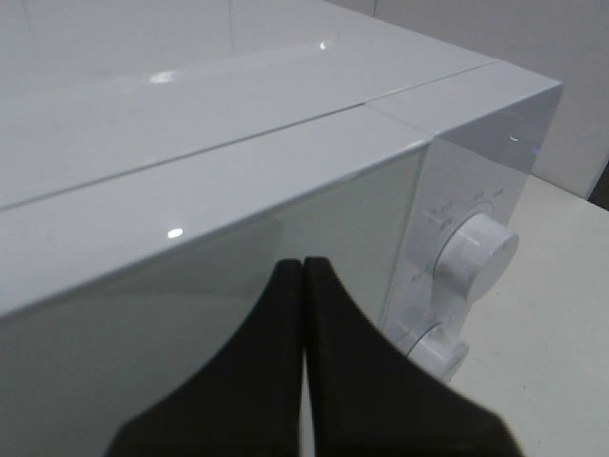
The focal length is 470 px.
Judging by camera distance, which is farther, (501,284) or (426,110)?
(501,284)

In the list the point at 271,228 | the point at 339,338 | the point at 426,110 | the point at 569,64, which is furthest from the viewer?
the point at 569,64

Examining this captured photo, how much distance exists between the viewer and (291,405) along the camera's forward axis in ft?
0.203

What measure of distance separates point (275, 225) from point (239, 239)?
1.0 centimetres

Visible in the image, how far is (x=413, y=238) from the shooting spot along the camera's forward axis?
0.171m

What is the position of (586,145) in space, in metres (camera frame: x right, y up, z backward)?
(0.337, 0.074, -0.563)

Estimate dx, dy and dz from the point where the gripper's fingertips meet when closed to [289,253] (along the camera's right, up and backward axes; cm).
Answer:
(-0.3, 1.9, -0.5)

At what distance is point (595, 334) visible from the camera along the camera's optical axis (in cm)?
41.6

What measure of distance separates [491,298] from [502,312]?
0.059 ft

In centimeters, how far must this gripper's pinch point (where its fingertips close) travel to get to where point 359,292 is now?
5.0

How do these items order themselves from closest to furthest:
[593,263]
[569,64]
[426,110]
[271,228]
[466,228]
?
[271,228]
[426,110]
[466,228]
[593,263]
[569,64]

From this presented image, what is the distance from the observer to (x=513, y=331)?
1.355 feet

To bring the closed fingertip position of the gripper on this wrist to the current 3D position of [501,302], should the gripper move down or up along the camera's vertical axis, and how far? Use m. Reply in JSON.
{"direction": "down", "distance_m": 0.057}

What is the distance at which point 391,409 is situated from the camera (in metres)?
0.059

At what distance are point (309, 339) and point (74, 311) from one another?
47 mm

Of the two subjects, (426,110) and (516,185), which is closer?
(426,110)

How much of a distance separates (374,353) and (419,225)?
98 mm

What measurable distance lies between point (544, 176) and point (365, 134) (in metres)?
0.561

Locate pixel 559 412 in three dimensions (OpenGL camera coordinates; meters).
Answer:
(0.190, -0.152, -0.351)

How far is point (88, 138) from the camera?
0.411 feet

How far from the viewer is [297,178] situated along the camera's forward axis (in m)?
0.119

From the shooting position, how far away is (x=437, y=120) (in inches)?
5.91

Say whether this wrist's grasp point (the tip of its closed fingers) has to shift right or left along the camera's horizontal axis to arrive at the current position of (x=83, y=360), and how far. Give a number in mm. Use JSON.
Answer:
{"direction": "left", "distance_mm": 46}

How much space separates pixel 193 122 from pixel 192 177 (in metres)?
0.029

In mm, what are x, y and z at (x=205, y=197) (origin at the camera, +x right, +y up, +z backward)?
(-23, 2, -110)

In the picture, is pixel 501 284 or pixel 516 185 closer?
pixel 516 185

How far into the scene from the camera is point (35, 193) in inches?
4.11
